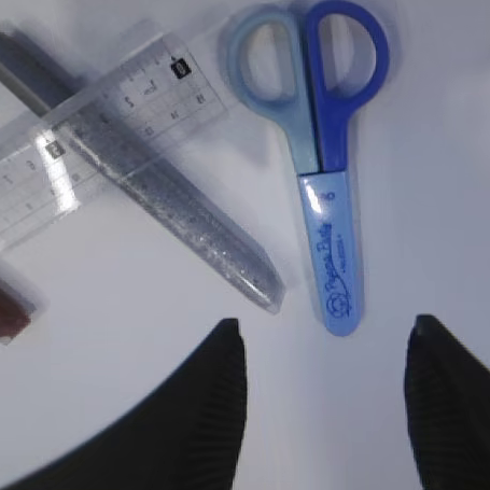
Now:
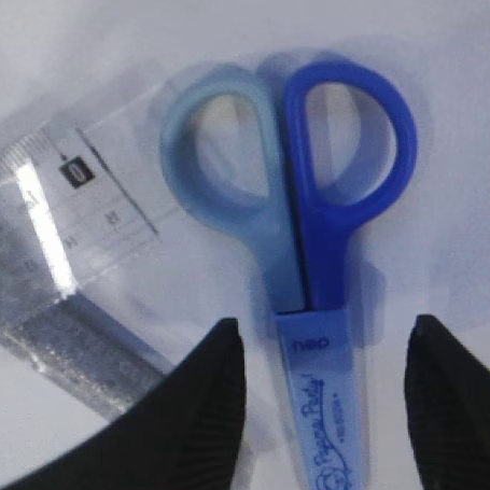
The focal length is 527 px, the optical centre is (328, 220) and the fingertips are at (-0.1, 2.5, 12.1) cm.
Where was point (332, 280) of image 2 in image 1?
[336, 150]
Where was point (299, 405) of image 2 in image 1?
[315, 243]
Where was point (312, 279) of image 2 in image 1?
[323, 149]
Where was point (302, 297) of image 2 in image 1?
[317, 163]
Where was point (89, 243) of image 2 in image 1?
[186, 116]
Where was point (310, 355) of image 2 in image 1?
[322, 205]
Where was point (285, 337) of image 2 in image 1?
[305, 192]
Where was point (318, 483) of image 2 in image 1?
[328, 305]
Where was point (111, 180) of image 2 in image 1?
[201, 74]
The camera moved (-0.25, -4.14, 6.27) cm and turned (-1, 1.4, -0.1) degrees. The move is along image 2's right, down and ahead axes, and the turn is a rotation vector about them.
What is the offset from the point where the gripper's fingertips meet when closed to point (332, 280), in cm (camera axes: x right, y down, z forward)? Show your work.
In image 1: (336, 150)
Lens distortion: small
Corrected for the turn = (336, 150) rotated by (1, -1.4, 0.1) degrees = (323, 141)
Disparity in y = 141 - 280 = -139 px
Pixels from centre = 141 - 220 = -79 px
Depth = (focal length * move down - pixels from centre * move ahead) / disparity = (527 * (-4.14) - (-79) * 6.27) / (-139) = (-2181.78 - (-495.33)) / (-139) = -1686.45 / (-139) = 12.1 cm
Right of the camera = (x - centre x) * depth / focal length = (332 - 328) * 12.1 / 527 = 0.1 cm
Down from the camera = (y - centre y) * depth / focal length = (280 - 220) * 12.1 / 527 = 1.4 cm
From the fingertips = (right, down, depth) - fingertips = (0.1, 1.4, 12.1) - (-0.1, 2.5, 12.1) = (0.2, -1.1, 0.0) cm
Between the fingers? maybe
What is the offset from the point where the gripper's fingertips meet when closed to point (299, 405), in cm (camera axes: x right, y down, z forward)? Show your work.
In image 1: (315, 243)
Lens distortion: small
Corrected for the turn = (315, 243) rotated by (1, -1.4, 0.1) degrees = (302, 234)
Disparity in y = 234 - 405 = -171 px
Pixels from centre = 234 - 220 = 14 px
Depth = (focal length * move down - pixels from centre * move ahead) / disparity = (527 * (-4.14) - 14 * 6.27) / (-171) = (-2181.78 - 87.78) / (-171) = -2269.56 / (-171) = 13.3 cm
Right of the camera = (x - centre x) * depth / focal length = (299 - 328) * 13.3 / 527 = -0.7 cm
Down from the camera = (y - centre y) * depth / focal length = (405 - 220) * 13.3 / 527 = 4.7 cm
From the fingertips = (right, down, depth) - fingertips = (-0.7, 4.7, 13.3) - (-0.1, 2.5, 12.1) = (-0.6, 2.2, 1.2) cm
Between the fingers? no
